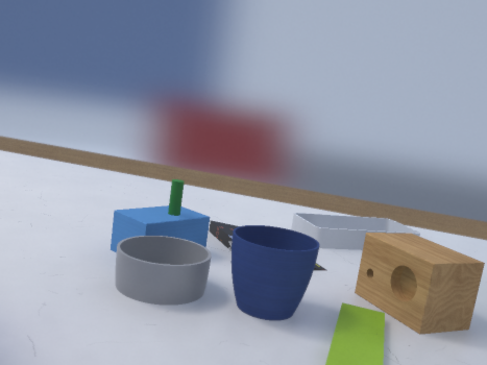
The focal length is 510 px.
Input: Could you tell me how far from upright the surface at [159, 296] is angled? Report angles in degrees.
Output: 5
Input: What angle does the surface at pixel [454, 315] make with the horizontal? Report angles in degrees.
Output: 90
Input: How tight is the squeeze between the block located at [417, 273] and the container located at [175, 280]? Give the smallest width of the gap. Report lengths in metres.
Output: 0.107
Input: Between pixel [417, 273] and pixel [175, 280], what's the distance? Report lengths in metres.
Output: 0.143
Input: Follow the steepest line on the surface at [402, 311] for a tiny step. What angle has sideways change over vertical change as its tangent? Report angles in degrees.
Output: 0
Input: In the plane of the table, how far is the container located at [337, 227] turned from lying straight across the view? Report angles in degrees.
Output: 19
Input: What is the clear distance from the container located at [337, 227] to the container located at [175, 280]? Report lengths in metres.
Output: 0.155
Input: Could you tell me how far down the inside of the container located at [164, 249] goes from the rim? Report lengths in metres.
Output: 0.018
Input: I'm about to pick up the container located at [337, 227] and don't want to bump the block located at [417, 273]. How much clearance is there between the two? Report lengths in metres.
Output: 0.096
